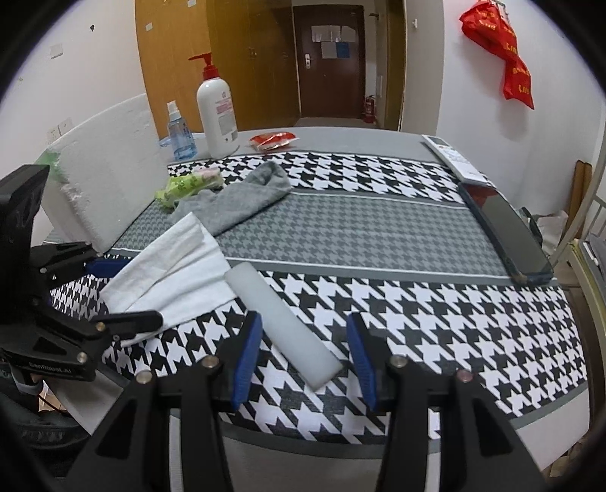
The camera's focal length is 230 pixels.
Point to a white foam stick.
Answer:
(282,324)
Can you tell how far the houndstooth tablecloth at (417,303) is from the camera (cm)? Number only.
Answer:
15.2
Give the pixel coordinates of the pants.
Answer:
Can't see any pants.
